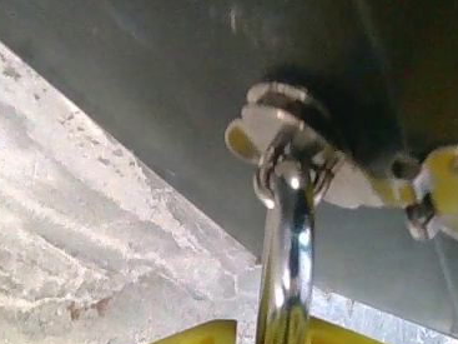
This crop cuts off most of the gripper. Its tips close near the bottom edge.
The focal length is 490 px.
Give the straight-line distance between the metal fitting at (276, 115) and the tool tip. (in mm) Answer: 52mm
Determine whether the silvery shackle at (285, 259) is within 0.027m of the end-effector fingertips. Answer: No
